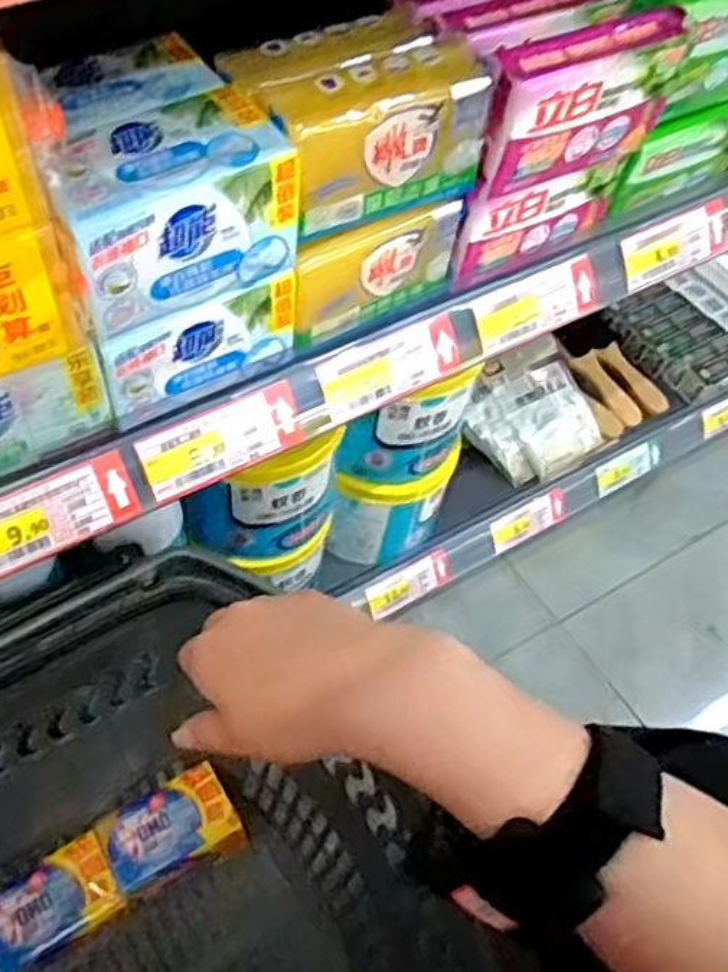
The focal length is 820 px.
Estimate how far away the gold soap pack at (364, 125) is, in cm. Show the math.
Edge pixels: (290, 142), (493, 84)
Physical size ≈ 10.4 cm
Size in the image = √((493 - 290)² + (142 - 84)²) = 211 px
Depth = focal length · physical size / size in the image = 820 · 10.4 / 211 = 40.4 cm
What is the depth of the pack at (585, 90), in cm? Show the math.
Edge pixels: (485, 194), (683, 12)
Physical size ≈ 14.2 cm
Size in the image = √((683 - 485)² + (194 - 12)²) = 269 px
Depth = focal length · physical size / size in the image = 820 · 14.2 / 269 = 43.3 cm
